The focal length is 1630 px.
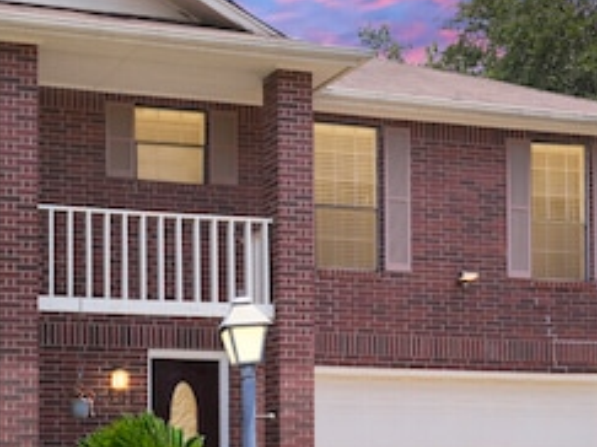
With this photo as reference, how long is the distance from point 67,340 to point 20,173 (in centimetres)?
216

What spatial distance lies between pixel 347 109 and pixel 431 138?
4.41 feet

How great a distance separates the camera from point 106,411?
758 inches

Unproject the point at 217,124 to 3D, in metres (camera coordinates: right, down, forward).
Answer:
(-1.01, -1.24, 20.33)

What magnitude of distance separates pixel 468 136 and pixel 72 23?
20.4 feet

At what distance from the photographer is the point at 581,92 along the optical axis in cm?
3182

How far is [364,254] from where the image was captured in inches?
819

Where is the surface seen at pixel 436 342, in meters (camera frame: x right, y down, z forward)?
(1.75, 1.52, 20.81)

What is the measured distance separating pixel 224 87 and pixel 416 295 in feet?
12.1

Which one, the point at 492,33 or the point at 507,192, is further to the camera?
the point at 492,33

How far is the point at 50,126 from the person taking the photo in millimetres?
19411

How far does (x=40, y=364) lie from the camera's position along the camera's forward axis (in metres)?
18.9

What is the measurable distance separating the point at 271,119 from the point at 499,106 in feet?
11.6

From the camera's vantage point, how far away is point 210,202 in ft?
66.1

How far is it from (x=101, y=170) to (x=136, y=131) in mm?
716

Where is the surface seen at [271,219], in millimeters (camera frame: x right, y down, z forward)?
(-320, -43, 19178)

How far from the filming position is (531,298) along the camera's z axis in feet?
70.5

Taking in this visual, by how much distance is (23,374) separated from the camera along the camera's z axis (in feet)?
58.0

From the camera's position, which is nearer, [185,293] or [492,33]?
[185,293]

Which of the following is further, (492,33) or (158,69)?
(492,33)

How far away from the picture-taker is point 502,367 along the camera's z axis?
834 inches
